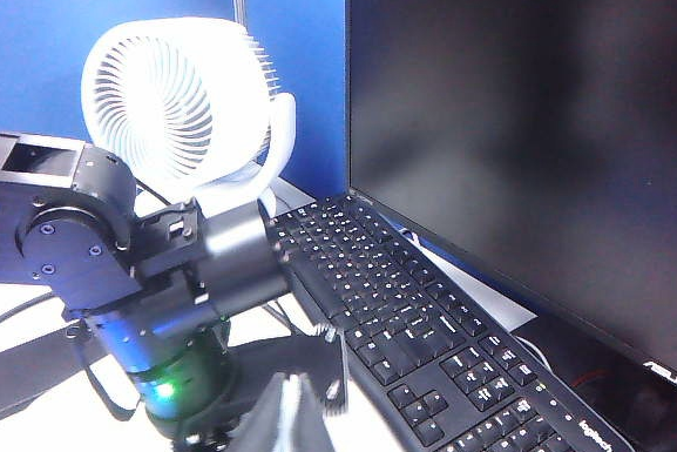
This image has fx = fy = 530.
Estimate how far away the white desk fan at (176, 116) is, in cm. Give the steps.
Actual span ≈ 24.3 cm
Endpoints: (85, 116), (293, 116)
Span in the image = 293 − 85 = 208 px
Distance = focal length × actual span / span in the image = 530 × 24.3 / 208 = 61.9 cm
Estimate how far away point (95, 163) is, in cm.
26.9
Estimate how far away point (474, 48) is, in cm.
37.2
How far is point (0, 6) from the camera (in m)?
0.584
